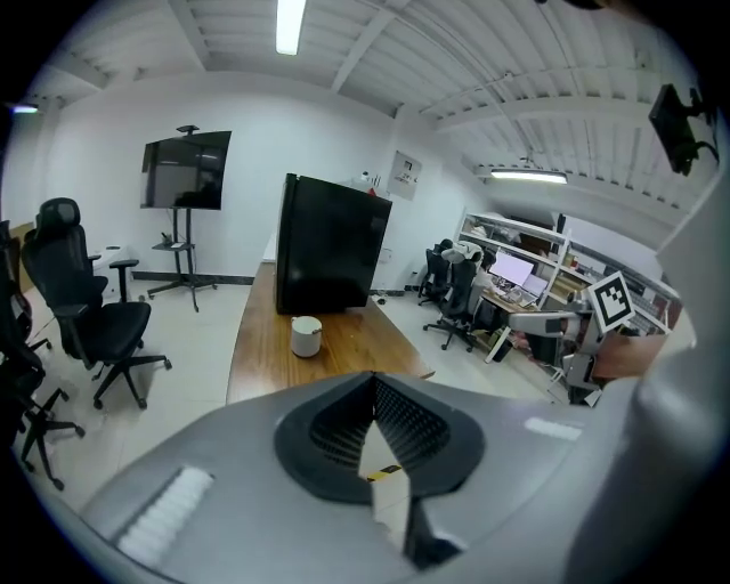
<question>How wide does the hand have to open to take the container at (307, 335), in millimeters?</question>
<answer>Approx. 80 mm</answer>
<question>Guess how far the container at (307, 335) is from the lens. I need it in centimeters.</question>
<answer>Approx. 42.6 cm</answer>
